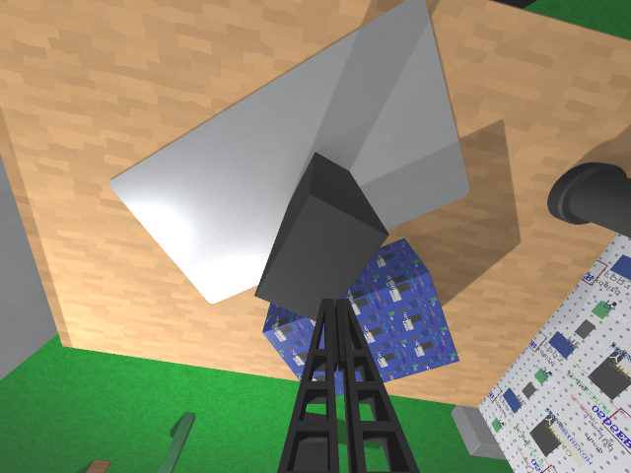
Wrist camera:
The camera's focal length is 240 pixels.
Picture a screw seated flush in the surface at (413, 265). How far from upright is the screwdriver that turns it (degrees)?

90

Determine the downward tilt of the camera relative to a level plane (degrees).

65

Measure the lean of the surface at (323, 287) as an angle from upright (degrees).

90

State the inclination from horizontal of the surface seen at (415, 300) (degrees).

0

